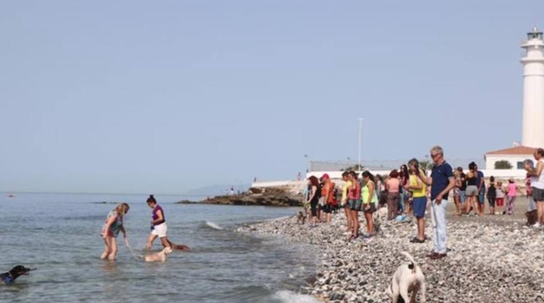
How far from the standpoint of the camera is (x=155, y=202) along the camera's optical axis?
72.1 ft

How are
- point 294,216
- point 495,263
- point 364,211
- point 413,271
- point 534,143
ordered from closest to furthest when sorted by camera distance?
1. point 413,271
2. point 495,263
3. point 364,211
4. point 294,216
5. point 534,143

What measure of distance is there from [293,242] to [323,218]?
8657 mm

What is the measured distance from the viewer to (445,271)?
49.3ft

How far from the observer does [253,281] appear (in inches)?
690

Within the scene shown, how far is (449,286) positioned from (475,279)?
0.70 metres

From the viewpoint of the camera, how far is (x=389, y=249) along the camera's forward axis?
20.3 metres

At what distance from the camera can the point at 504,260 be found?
16.1 meters

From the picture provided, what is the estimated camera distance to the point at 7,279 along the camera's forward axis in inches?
686

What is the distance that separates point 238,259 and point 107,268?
386 centimetres

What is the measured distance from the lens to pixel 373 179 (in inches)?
908

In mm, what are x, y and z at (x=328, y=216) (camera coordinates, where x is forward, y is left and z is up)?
(32747, -2199, -2554)

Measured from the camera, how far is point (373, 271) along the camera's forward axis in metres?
16.4

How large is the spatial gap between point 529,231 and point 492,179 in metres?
10.9

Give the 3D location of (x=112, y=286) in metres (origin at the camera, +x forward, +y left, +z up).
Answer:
(17.05, 3.21, -2.72)

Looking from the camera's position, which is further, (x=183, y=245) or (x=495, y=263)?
(x=183, y=245)

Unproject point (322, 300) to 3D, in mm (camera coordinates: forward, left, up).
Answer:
(13991, -849, -2485)

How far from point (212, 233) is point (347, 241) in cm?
1309

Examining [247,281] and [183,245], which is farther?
[183,245]

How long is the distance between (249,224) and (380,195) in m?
12.1

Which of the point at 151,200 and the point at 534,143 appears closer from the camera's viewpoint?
the point at 151,200

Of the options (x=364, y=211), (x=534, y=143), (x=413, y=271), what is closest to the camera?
(x=413, y=271)

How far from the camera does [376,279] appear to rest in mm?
15241
